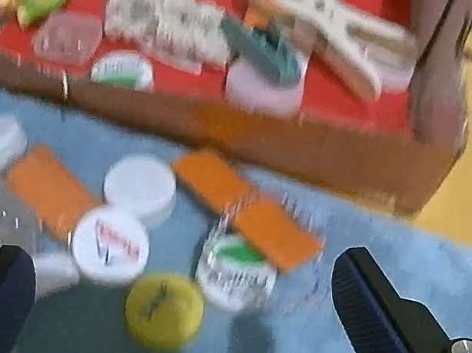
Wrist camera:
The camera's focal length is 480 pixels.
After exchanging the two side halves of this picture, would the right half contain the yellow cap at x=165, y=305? Yes
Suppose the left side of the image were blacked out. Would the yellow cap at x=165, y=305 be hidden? Yes
